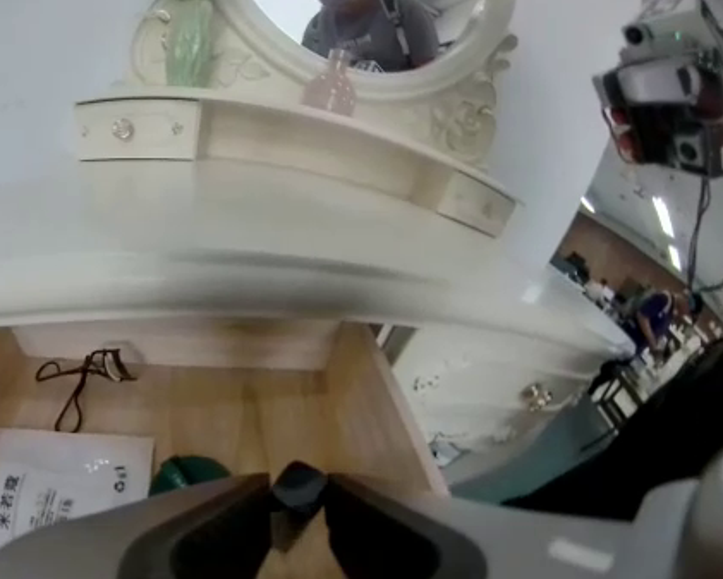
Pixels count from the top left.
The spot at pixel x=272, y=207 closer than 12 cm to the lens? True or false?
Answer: False.
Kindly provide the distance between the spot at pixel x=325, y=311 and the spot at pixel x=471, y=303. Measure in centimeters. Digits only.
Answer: 9.3
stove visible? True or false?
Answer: False.
